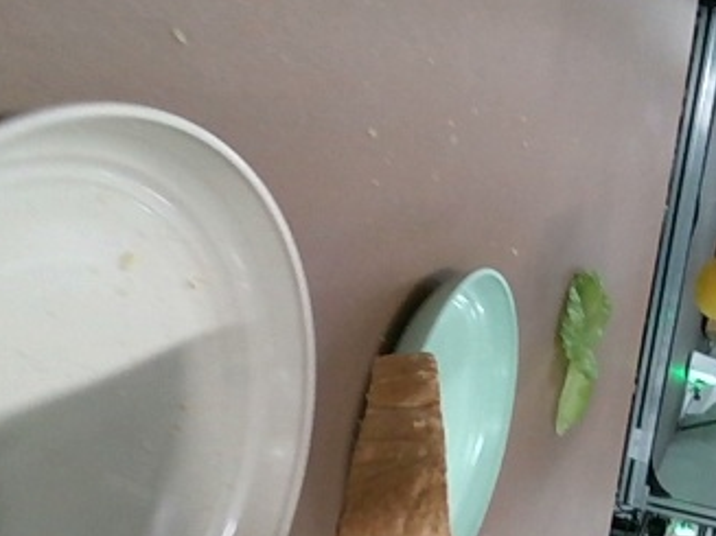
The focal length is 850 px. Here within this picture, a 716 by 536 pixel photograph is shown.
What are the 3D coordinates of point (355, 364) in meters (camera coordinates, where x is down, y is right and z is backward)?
(0.047, -0.001, -0.407)

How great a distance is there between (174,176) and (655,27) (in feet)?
2.90

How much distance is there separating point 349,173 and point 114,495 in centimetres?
17.4

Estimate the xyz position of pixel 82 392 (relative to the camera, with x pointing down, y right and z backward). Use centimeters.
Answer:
(3.5, -7.5, -24.1)

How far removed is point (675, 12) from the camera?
1.12 meters

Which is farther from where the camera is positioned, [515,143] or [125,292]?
[515,143]

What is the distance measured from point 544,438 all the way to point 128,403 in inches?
24.54

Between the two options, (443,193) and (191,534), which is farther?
(443,193)

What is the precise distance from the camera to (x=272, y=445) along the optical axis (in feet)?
1.02

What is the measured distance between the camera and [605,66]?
2.577ft

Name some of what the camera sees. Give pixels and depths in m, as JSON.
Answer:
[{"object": "green lettuce leaf", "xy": [581, 344], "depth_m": 0.834}, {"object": "plate", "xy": [12, 471], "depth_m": 0.222}]

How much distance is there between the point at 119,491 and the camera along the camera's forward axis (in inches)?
10.09

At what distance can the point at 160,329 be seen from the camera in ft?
0.88

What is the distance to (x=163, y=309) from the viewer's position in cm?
26.7

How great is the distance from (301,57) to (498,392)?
12.24 inches

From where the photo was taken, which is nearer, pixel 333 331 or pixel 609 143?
pixel 333 331

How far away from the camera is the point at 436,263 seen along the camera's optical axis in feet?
1.59

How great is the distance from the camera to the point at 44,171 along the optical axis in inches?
8.30
